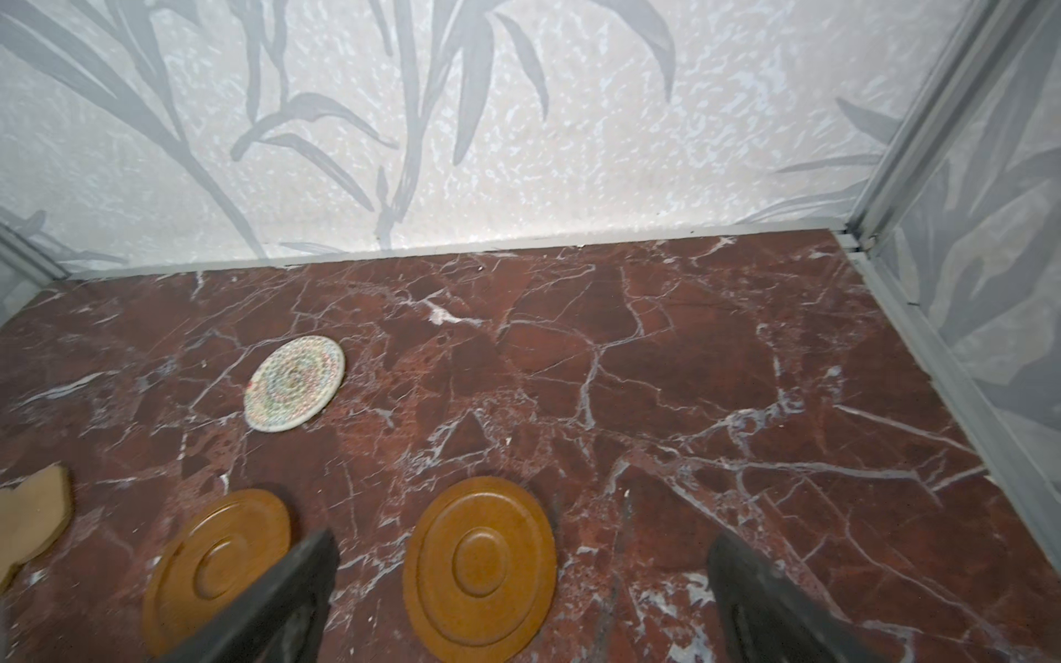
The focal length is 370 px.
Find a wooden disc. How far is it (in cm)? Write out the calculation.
Position in the image: (481, 556)
Edges: (403, 569), (556, 569)
Size in the image = 556 − 403 = 153 px
Real size ≈ 10.7 cm
Depth = focal length × real size / size in the image = 370 × 10.7 / 153 = 25.9 cm
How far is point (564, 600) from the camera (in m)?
0.250
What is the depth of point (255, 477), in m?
0.337
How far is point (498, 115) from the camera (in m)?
0.404
